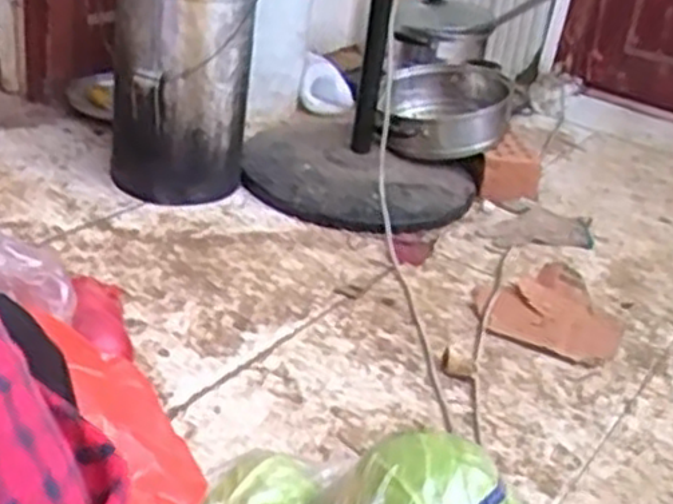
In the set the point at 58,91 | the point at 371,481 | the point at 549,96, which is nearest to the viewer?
the point at 371,481

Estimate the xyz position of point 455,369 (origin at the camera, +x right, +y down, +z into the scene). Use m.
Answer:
(0.147, 0.145, 1.113)

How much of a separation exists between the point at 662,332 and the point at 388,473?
2.330 ft

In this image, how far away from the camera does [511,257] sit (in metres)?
1.367

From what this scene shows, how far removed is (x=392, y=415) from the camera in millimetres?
1041

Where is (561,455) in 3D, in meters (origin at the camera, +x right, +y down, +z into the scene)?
(0.251, 0.227, 1.011)

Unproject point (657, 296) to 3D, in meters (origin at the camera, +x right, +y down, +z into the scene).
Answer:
(0.470, 0.064, 1.315)

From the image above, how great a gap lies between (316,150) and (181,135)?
0.262m

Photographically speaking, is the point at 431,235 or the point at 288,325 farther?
the point at 431,235

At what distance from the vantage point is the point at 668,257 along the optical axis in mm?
1413

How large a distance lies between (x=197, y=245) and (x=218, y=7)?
1.103 feet

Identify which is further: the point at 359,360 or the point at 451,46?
the point at 451,46

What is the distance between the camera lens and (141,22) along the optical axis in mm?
1218

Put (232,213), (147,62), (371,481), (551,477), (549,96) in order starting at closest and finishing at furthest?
(371,481), (551,477), (147,62), (232,213), (549,96)

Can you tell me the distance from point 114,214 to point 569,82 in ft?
3.411

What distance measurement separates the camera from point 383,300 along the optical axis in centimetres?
123.4

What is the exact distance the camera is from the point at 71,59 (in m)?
1.549

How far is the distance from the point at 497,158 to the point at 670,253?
31.4 cm

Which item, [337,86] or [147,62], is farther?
[337,86]

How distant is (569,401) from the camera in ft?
3.593

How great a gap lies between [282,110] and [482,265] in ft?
1.798

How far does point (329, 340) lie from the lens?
1147 millimetres

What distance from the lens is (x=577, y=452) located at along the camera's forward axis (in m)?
1.018
